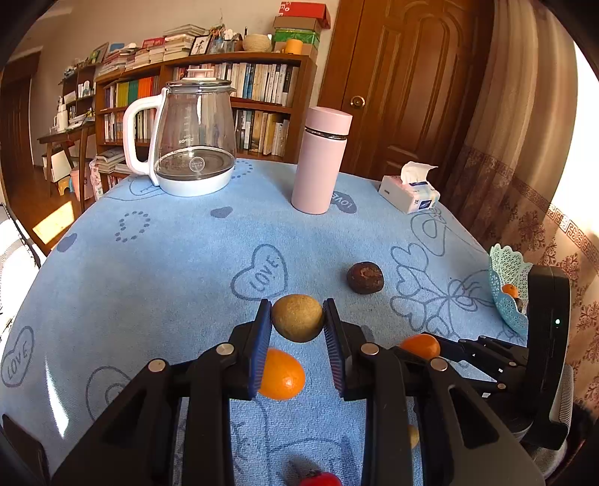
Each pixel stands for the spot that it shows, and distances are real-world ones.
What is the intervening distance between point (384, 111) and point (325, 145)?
97.3 centimetres

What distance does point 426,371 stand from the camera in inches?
2.49

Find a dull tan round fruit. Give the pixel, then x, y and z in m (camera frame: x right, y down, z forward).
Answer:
(297, 317), at (0.000, 0.034, 0.107)

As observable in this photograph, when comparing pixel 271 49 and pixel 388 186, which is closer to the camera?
pixel 388 186

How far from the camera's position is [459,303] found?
25.6cm

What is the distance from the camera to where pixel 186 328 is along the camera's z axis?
17.2 centimetres

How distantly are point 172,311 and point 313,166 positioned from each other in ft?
0.841

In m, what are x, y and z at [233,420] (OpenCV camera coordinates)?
(-0.045, 0.123, 0.124)

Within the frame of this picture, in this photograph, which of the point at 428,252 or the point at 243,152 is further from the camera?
the point at 243,152

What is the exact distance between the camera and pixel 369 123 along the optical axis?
1.034 m

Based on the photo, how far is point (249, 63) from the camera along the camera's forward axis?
0.829 m

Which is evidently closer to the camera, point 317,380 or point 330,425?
point 330,425

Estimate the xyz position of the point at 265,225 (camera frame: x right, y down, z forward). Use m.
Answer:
(-0.042, -0.028, 0.306)

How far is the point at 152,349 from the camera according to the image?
0.148 meters

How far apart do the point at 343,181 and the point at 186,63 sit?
1.134 metres

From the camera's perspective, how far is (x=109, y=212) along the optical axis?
0.250 metres

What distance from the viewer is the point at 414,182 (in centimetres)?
44.1

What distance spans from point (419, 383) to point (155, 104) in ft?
1.349
